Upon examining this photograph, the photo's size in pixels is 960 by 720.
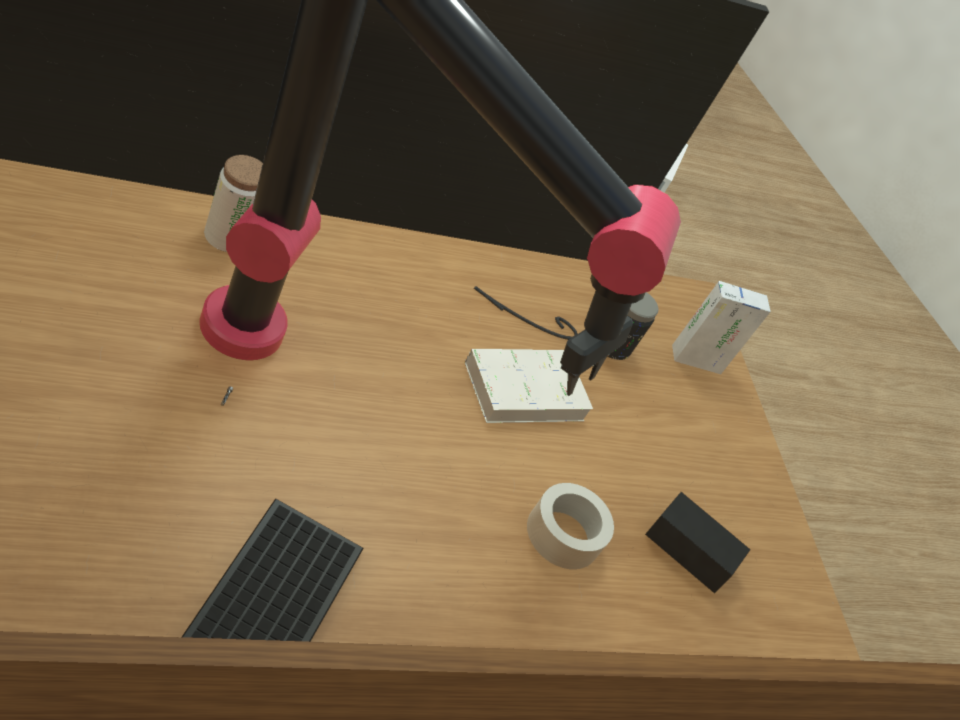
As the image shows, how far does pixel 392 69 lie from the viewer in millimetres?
2123

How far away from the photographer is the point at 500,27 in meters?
2.090

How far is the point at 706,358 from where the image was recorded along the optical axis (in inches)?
78.44

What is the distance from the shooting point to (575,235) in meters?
2.522

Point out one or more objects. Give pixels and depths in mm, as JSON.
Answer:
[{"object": "box", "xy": [698, 542], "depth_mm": 1672}]

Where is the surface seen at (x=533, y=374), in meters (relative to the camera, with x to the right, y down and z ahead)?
(0.082, 0.022, 1.802)

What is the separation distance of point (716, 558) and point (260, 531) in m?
0.644

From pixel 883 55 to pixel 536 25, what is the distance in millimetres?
2570

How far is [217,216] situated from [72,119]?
55.0 cm

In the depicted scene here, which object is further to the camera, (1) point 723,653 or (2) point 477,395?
(2) point 477,395

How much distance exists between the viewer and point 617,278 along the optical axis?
1.375 metres

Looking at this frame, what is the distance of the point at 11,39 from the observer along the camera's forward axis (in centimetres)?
196.0

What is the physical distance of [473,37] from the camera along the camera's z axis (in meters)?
1.270

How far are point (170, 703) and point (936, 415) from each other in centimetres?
337.4

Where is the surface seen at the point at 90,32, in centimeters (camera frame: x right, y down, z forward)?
(-65.3, -54.9, 197.2)

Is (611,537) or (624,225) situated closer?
(624,225)

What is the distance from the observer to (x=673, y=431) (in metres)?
1.883

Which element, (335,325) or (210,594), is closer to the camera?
(210,594)
